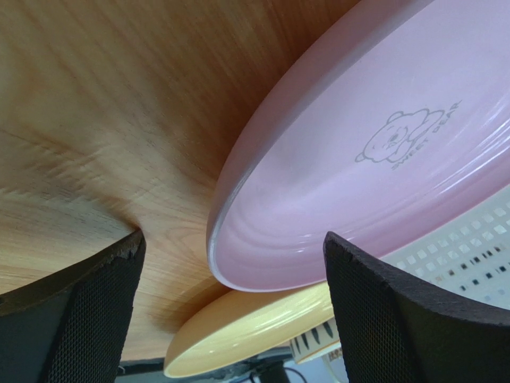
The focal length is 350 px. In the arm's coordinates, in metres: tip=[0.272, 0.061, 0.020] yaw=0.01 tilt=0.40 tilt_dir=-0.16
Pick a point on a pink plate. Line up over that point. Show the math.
Pink plate: pixel (414, 113)
Spot straight below the gripper: (232, 238)
Error right in the image: about 0.088 m
Error up in the image: about 0.033 m
Image right, in the arm's axes = (cos(yaw), sin(yaw)) = (cos(0.01), sin(0.01)) = (1.000, 0.010)
Image up, in the arm's axes = (-sin(yaw), cos(yaw)) = (-0.010, 1.000)
Move = error right * image right + error up * image up = 0.088 * (1.000, 0.010) + 0.033 * (-0.010, 1.000) = (0.088, 0.034) m
New position = tip + move = (0.272, 0.061) + (0.088, 0.034) = (0.360, 0.095) m
Distance to move = sqrt(0.088^2 + 0.034^2) = 0.094 m
Lined up before the move (within 0.02 m)? 0.094 >= 0.02, so no
